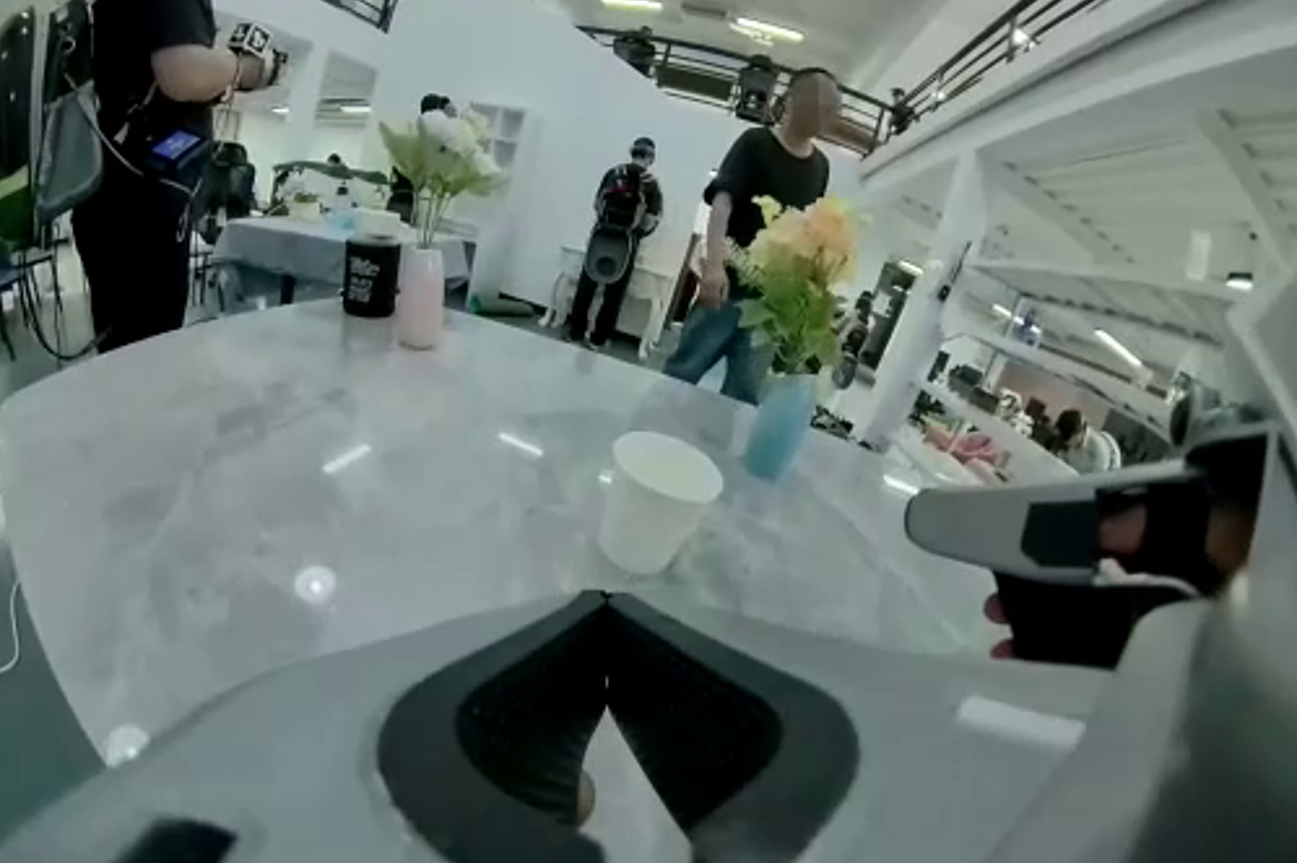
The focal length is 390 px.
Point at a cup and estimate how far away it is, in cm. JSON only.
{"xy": [656, 500], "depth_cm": 21.1}
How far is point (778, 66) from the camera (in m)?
3.776
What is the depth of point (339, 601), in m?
0.165
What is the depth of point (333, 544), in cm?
19.3
